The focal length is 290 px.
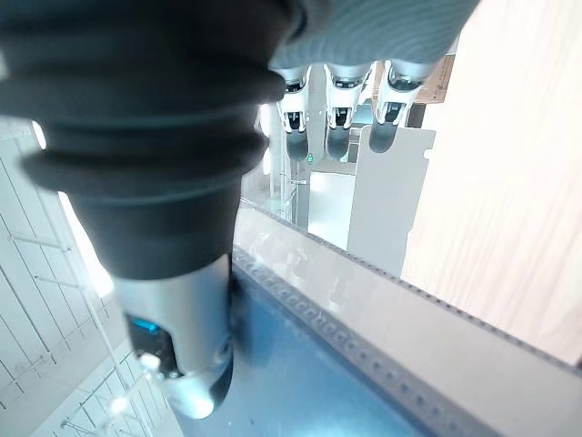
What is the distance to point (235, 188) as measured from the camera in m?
0.062

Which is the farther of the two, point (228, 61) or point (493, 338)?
point (493, 338)

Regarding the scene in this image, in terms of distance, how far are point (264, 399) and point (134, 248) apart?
73mm

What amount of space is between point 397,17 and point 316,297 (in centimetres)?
7.5

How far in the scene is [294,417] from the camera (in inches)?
3.50

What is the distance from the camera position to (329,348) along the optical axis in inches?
2.66

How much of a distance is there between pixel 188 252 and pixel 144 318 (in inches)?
0.80

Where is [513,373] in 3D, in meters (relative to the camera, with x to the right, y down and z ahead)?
(0.051, 0.031, 0.062)

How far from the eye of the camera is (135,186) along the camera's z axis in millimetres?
49

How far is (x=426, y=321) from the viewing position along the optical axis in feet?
0.244

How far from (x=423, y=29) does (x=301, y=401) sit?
10.6 centimetres

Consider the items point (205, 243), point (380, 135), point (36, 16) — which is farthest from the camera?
point (380, 135)

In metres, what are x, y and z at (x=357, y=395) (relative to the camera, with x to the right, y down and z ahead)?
(0.018, 0.036, 0.064)

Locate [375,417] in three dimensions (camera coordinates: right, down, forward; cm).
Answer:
(2.1, 4.0, 6.2)

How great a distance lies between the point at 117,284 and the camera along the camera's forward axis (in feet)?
0.212

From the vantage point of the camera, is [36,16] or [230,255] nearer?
[36,16]

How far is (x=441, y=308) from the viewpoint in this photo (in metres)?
0.078

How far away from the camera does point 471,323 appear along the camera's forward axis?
0.074m

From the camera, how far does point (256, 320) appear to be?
0.084m

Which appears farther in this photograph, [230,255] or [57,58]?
[230,255]

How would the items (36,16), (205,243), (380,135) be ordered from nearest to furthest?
(36,16) < (205,243) < (380,135)

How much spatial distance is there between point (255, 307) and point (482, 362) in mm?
56
